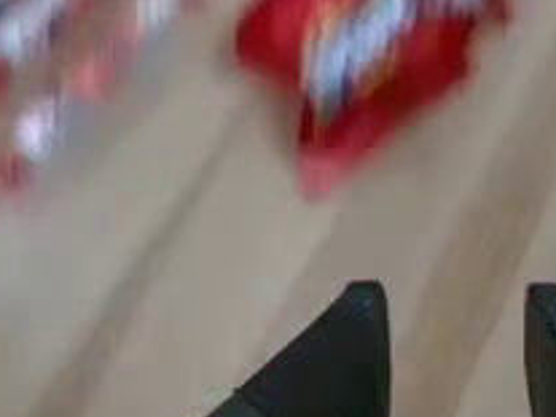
**the depth at the surface at (30,243)? Reply in plain English.**
The image puts the surface at (30,243) at a depth of 9.5 inches.

**Checking: how far is the surface at (441,402) from my camera right now? Reply in plain English.**
The z-distance from the camera to the surface at (441,402) is 11.8 inches.

**Camera-to-surface at (235,98) range? Reply in plain English.**
The range from the camera to the surface at (235,98) is 10.8 inches.

**which one closer to camera, the surface at (237,321) or the surface at (514,396)? Reply in plain English.**
The nearer to the camera, of the surface at (237,321) and the surface at (514,396), is the surface at (237,321).

**Distance of the surface at (425,404) from the lens? Reply in plain English.**
The surface at (425,404) is at a depth of 11.7 inches.

**Give me the range from the camera to the surface at (202,321). Reply in plain English.**
From the lens, the surface at (202,321) is about 10.3 inches away.

